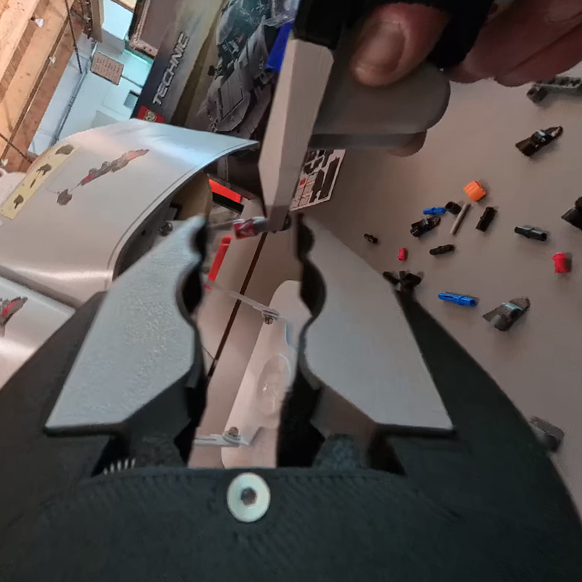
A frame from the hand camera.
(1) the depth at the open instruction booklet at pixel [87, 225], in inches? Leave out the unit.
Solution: 10.2
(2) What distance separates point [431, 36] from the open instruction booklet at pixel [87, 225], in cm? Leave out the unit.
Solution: 26.0
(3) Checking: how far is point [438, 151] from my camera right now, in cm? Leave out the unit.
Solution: 30.3
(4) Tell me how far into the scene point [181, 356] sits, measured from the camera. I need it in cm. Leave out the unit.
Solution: 7.4
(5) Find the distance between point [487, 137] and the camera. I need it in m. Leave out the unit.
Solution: 0.267
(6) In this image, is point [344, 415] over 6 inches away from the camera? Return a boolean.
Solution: False
